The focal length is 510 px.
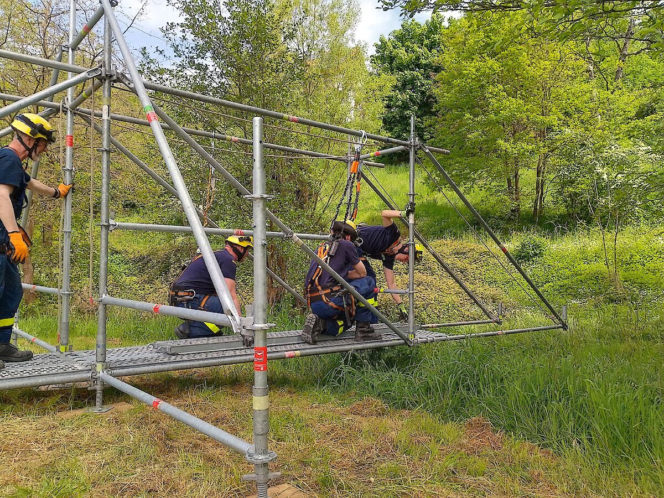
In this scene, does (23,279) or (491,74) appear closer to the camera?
(23,279)

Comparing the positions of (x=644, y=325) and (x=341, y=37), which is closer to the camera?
(x=644, y=325)

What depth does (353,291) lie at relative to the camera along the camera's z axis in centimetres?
430

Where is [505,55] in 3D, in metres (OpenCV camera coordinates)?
(4.68, -5.21, 13.66)

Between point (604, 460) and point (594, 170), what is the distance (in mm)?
9567

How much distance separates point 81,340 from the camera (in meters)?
6.86

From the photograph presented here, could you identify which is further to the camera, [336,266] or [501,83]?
[501,83]

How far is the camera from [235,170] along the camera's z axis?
25.6 ft

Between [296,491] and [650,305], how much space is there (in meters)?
7.42

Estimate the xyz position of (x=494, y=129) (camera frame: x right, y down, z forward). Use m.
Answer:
(4.44, -3.26, 13.87)

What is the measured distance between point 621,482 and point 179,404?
318 centimetres

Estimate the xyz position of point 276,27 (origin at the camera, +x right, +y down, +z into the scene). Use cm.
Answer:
(-86, -343, 784)

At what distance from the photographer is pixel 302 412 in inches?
159

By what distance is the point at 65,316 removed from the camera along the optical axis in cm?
423

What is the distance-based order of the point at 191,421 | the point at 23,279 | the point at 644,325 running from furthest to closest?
the point at 23,279 > the point at 644,325 > the point at 191,421

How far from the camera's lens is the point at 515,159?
1408 cm

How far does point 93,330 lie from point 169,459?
4.98 metres

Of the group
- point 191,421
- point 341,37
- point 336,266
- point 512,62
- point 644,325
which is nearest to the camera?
point 191,421

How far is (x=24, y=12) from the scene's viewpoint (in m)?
7.86

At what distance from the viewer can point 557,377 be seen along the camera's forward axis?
4.28 m

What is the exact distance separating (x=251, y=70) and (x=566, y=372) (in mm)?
6026

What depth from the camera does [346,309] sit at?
503 cm

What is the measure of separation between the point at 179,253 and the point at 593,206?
32.1ft
